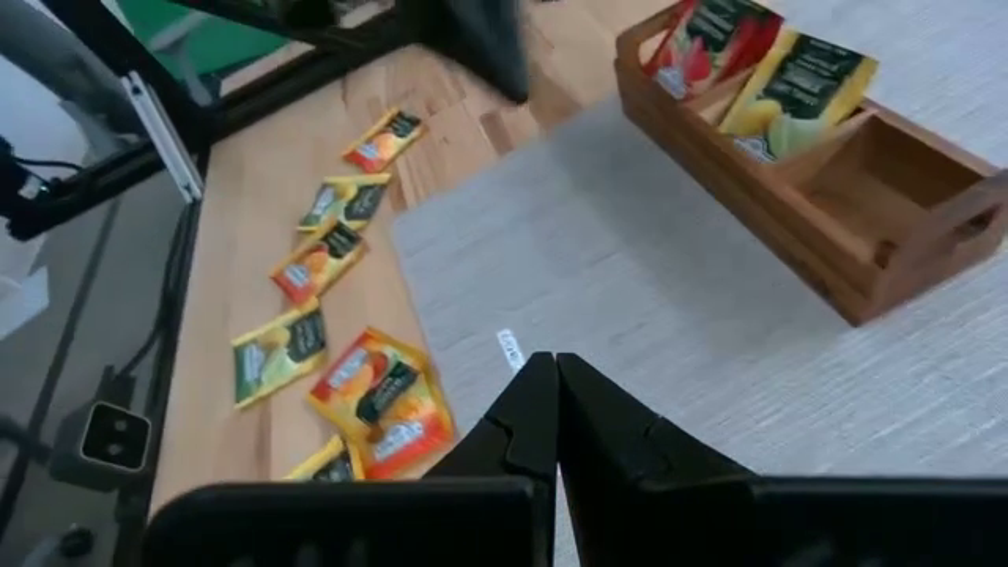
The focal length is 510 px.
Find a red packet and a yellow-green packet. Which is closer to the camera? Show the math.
Red packet: at (722, 30), depth ≈ 32.8 cm
Yellow-green packet: at (277, 352), depth ≈ 38.3 cm
Compare the depths: 32.8 < 38.3
Closer to the camera: red packet
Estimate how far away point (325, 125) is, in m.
0.57
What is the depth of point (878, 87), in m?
0.34
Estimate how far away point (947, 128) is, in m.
0.31
